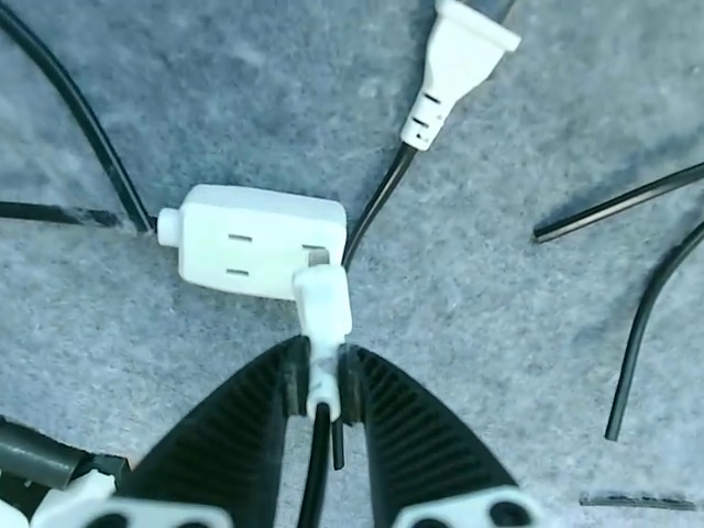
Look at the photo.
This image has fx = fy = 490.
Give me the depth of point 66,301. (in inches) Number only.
7.1
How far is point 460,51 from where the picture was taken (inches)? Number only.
5.1
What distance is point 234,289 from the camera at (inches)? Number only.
6.2
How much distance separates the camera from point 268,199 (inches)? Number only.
5.9
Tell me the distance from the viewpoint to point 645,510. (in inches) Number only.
8.9
